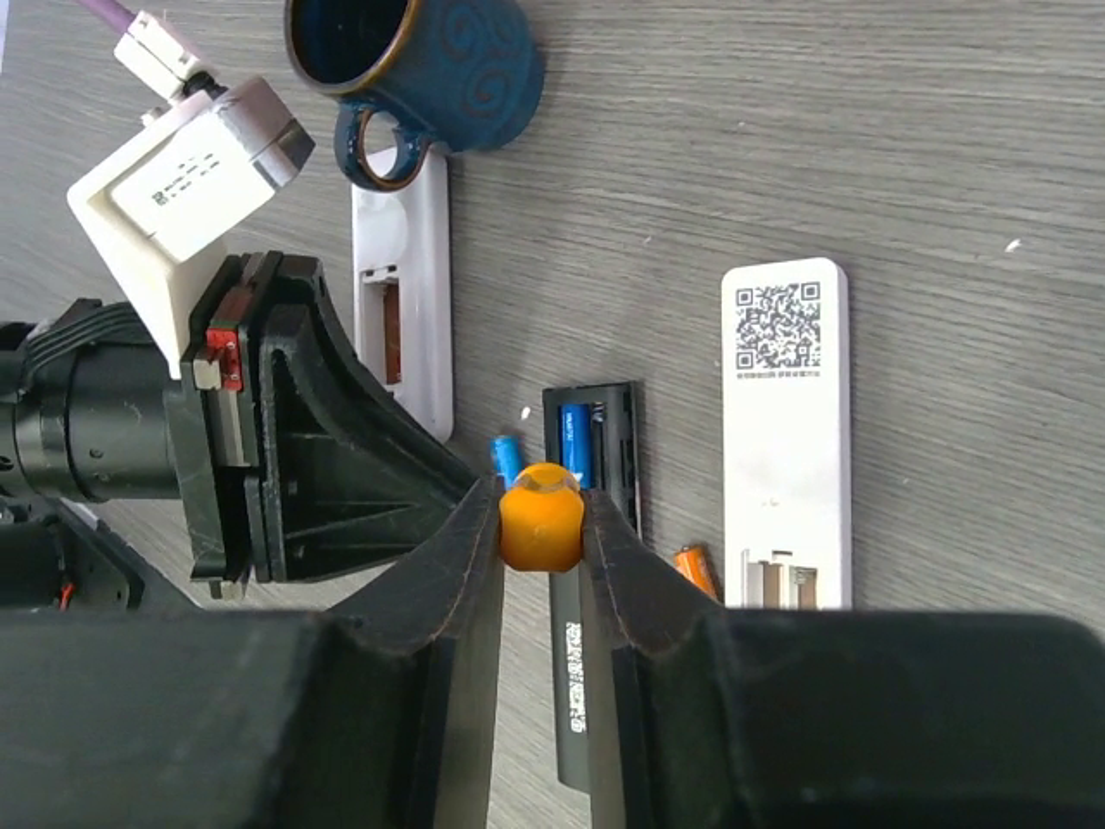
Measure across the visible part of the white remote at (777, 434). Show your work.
Actual size ≈ 3.6 cm
Endpoints: (723, 435), (848, 434)
Apparent size = √((848 − 723)² + (435 − 434)²) = 125 px
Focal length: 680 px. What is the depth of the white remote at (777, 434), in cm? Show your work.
Distance from the camera = focal length × actual size ÷ apparent size = 680 × 3.6 ÷ 125 = 19.6 cm
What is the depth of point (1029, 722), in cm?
3.1
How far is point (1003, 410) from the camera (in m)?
0.191
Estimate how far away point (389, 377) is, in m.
0.298
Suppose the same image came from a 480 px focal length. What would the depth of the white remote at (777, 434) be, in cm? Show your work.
Distance from the camera = focal length × actual size ÷ apparent size = 480 × 3.6 ÷ 125 = 13.8 cm
